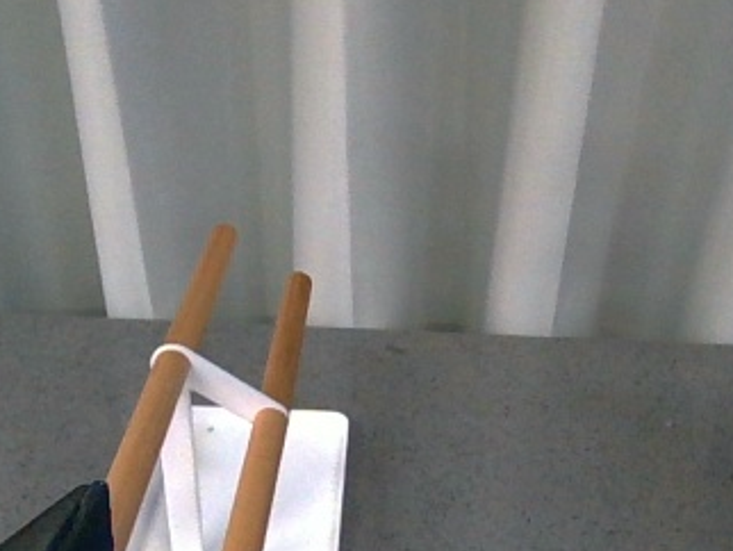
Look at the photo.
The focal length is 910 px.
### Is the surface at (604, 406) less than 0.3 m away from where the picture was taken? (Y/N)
N

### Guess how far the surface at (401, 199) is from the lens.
0.642 m

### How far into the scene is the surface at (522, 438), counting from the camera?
0.569 m

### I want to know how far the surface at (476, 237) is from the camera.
0.680 m

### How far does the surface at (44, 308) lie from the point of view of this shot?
0.737 m

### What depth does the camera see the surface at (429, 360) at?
0.645 m

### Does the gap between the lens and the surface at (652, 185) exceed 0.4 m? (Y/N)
Y

